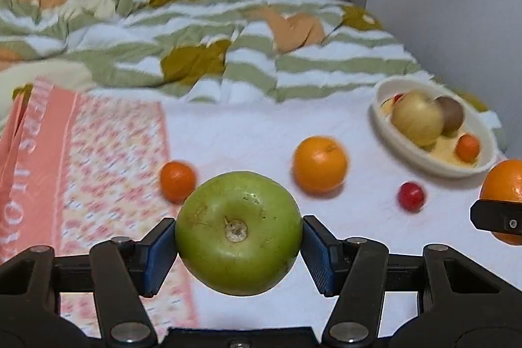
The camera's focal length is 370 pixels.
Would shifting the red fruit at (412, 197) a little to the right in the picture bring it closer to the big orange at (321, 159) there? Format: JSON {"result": "no"}
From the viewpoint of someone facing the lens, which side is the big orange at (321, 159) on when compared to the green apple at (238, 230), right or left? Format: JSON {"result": "left"}
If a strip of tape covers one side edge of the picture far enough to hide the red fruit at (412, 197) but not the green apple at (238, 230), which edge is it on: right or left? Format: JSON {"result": "right"}
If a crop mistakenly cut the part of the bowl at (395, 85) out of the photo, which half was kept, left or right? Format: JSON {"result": "left"}
